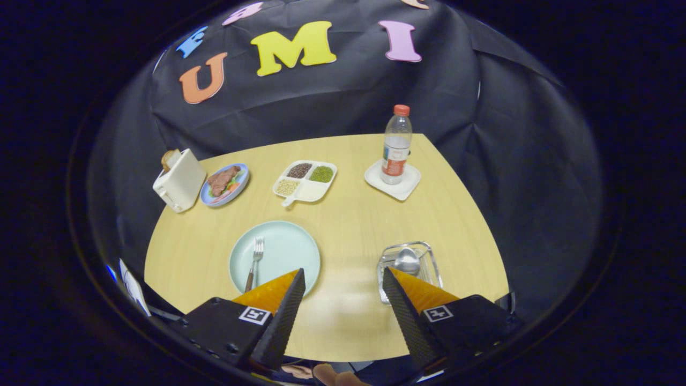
1. what is distance between the plate seen at <289, 249> and the fork seen at <258, 250>
My estimate is 0.073 m.
2. If I'm looking through this camera, how far away is the plate seen at <289, 249>?
That's 0.323 m.
3. Report the depth value at the fork seen at <258, 250>.
0.317 m or so.
4. Camera-wise, the surface at <345, 82> or the surface at <396, 239>, which is closer?
It looks like the surface at <396, 239> is nearer.
5. The surface at <342, 251> and the surface at <465, 193>: how much farther off is the second one?
The gap is 0.095 m.
6. Of the two, the surface at <251, 153> and the surface at <317, 258>, which one is farther back?
It would be the surface at <251, 153>.
7. What is the distance between the surface at <396, 239> and the surface at <345, 82>, measured point to point?
~0.735 m
8. What's the as-the-crow-flies distance from the surface at <251, 153> to the surface at <380, 244>?
Looks like 0.668 m.
